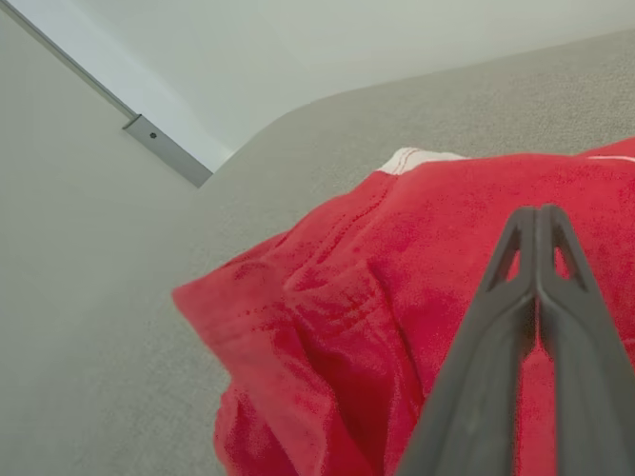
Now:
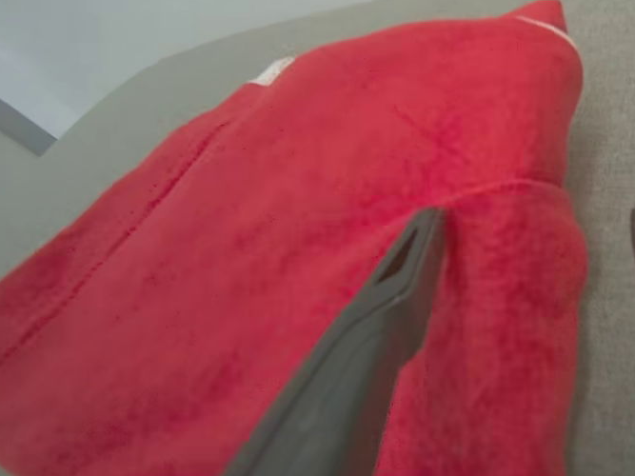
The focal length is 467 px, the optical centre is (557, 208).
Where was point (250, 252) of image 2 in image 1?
[381, 362]
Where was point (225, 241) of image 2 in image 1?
[359, 348]
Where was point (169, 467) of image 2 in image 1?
out of view
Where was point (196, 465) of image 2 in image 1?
out of view
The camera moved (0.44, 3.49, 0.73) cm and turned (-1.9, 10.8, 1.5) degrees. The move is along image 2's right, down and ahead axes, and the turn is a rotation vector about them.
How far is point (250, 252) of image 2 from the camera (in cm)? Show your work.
In image 1: (381, 362)
Lens distortion: small
Corrected for the turn = (381, 362) rotated by (1.9, -10.8, -1.5) degrees = (279, 365)
Parallax in y = 365 − 252 = 113 px
Pixels from centre = 365 − 208 = 157 px
Depth = (focal length × move down − pixels from centre × move ahead) ÷ parallax = (467 × 3.49 − 157 × 0.73) ÷ 113 = (1629.83 − 114.61) ÷ 113 = 1515.22 ÷ 113 = 13.4 cm
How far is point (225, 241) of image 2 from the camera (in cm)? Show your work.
In image 1: (359, 348)
Lens distortion: too large to triangulate
Depth ≈ 13.6 cm
